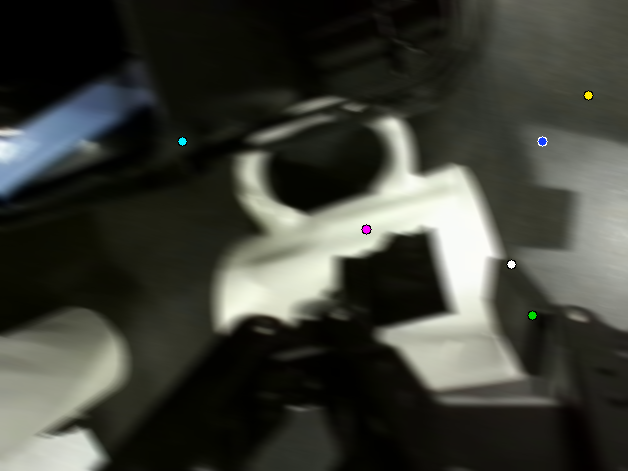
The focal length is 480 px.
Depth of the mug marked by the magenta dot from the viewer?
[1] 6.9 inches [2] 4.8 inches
1
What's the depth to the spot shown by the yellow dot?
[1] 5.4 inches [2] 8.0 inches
2
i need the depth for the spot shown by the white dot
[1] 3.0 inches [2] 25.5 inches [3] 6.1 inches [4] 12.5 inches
3
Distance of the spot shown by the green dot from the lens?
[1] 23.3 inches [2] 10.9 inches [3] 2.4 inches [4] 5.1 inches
4
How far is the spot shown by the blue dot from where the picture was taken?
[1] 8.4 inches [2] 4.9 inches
1
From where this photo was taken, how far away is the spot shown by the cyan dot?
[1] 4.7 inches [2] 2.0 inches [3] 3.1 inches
1
